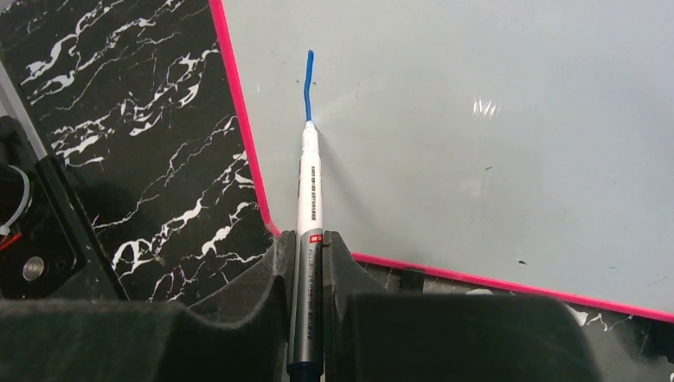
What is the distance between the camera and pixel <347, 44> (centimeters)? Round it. ~16 centimeters
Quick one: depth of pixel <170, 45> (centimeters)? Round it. ~37 centimeters
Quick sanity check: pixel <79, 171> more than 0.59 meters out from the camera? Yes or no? no
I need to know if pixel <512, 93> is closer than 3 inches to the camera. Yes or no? no
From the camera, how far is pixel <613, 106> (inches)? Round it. ~6 inches
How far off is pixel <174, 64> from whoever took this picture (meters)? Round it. ~0.36 meters
